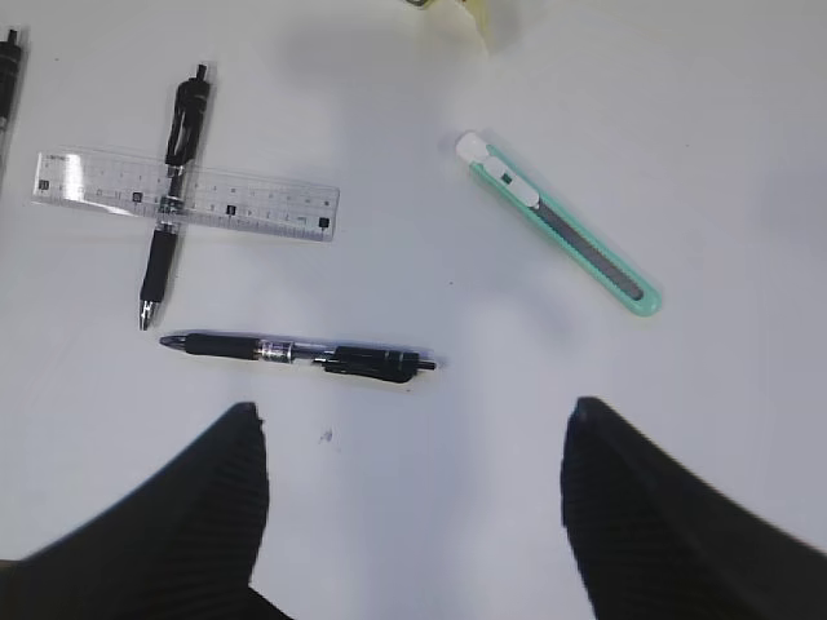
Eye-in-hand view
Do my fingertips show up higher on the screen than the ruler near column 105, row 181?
no

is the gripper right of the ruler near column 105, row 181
yes

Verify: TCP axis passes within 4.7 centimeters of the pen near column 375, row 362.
no

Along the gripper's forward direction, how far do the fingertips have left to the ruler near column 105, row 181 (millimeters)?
approx. 252 millimeters

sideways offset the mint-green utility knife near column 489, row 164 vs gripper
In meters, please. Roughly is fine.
right by 0.04 meters

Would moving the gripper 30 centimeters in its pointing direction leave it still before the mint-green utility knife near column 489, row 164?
no

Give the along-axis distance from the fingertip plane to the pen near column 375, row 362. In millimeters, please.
approx. 176 millimeters

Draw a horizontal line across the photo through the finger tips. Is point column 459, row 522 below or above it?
below

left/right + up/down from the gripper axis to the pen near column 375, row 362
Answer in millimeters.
left by 15 millimeters, down by 95 millimeters

